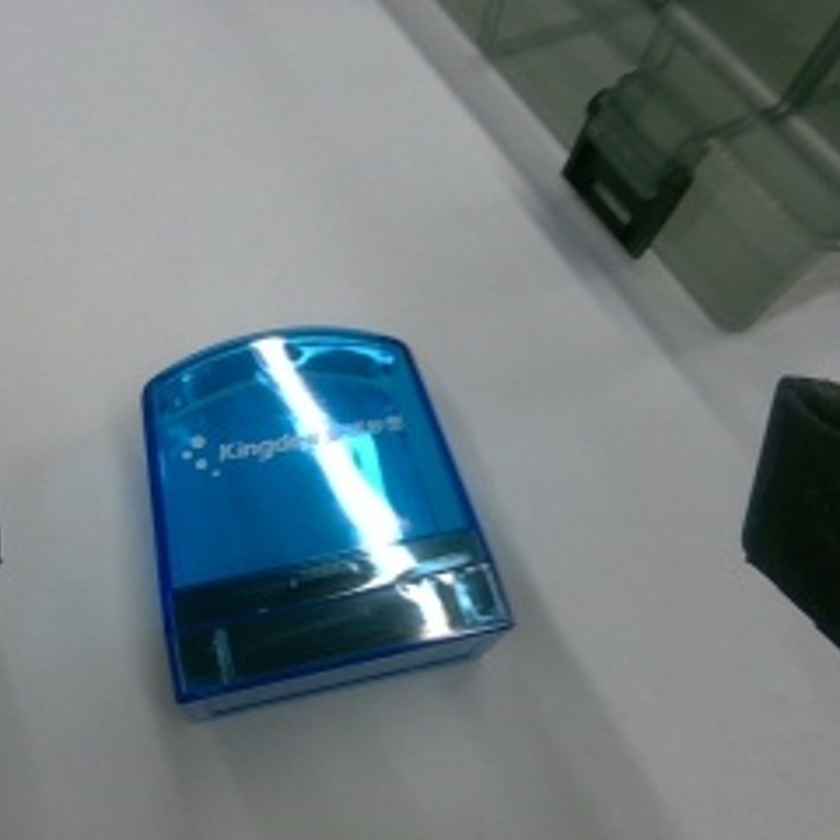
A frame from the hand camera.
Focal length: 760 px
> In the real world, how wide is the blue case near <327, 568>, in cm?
About 4.8 cm.
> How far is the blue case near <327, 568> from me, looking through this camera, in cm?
I'd say 11.4 cm.
